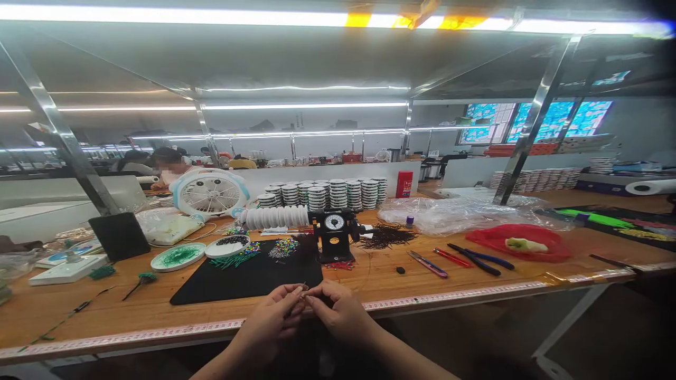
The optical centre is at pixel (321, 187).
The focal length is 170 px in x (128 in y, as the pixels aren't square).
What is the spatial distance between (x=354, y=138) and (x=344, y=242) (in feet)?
11.628

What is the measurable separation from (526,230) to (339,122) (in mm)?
2932

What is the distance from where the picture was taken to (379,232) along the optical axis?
563 millimetres

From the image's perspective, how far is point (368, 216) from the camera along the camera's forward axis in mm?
702

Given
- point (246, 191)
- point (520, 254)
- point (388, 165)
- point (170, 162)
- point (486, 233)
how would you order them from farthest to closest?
point (170, 162)
point (388, 165)
point (246, 191)
point (486, 233)
point (520, 254)

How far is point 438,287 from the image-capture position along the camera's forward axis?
0.337 metres

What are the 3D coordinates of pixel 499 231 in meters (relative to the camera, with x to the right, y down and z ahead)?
(0.554, 0.183, 0.517)

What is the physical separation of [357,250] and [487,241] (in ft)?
1.266

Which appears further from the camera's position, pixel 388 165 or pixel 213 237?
pixel 388 165

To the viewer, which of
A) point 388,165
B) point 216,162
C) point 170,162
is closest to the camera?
point 388,165

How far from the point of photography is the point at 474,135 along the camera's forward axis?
468.4 centimetres

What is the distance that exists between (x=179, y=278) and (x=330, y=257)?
36.0 cm

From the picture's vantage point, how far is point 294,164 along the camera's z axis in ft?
9.944

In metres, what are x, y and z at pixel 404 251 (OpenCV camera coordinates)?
(0.227, 0.234, 0.455)

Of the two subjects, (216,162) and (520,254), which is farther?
(216,162)

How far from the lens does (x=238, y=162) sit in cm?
230.8

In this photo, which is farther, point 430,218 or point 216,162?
point 216,162

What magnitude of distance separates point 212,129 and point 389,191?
12.440 feet

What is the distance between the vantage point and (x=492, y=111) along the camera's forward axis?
357.1 cm

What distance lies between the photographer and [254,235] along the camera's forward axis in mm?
574

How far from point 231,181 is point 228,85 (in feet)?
1.783

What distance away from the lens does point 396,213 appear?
640 mm

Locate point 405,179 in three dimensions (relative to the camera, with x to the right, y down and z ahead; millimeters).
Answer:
(418, -51, 831)
